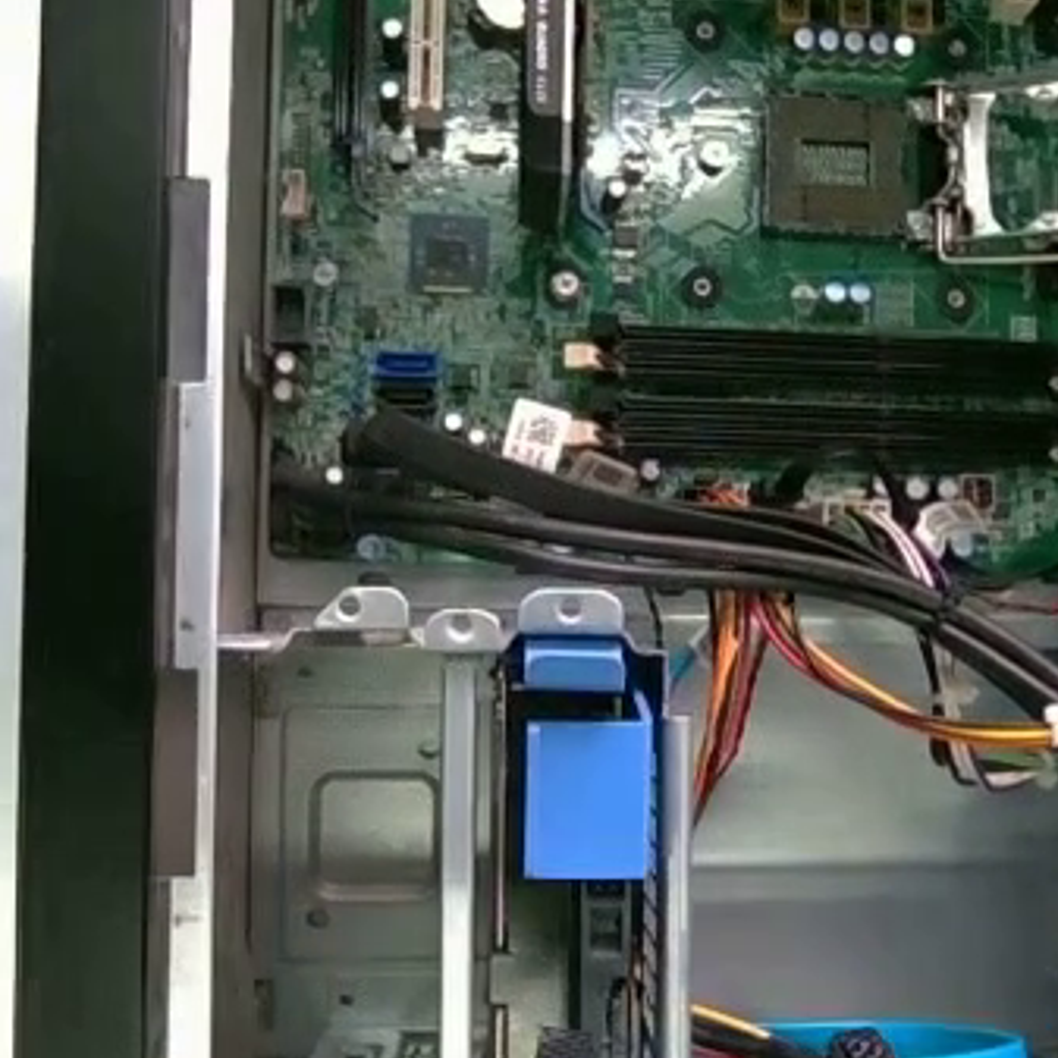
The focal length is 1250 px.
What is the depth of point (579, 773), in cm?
20.5
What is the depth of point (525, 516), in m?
0.28
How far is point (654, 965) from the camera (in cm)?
21.7
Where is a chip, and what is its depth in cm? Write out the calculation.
Location: (444, 246)
Opposite edges: (409, 254), (488, 254)
Span in pixels = 488 - 409 = 79 px
True span ≈ 2.2 cm
Distance = focal length * true span / span in pixels = 1250 * 2.2 / 79 = 34.8 cm
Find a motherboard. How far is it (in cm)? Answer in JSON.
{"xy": [620, 167], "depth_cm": 35.0}
